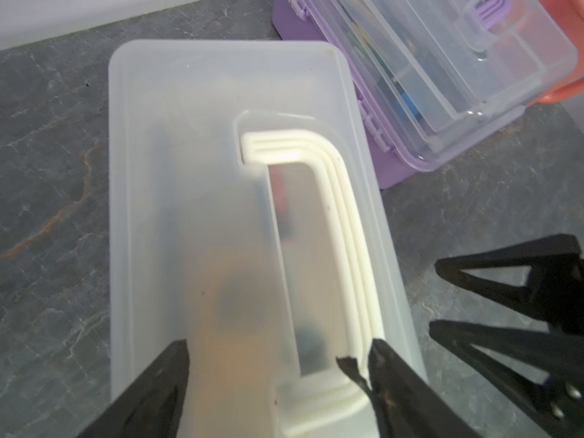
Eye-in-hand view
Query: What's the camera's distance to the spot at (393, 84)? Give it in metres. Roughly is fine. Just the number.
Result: 0.22
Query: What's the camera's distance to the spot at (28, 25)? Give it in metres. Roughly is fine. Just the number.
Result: 0.24
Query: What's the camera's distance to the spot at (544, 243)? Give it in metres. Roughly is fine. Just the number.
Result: 0.17
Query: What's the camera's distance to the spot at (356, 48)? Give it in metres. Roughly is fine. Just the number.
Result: 0.23
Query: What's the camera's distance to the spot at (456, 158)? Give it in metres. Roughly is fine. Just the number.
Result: 0.33
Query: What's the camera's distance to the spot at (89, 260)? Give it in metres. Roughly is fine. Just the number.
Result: 0.20
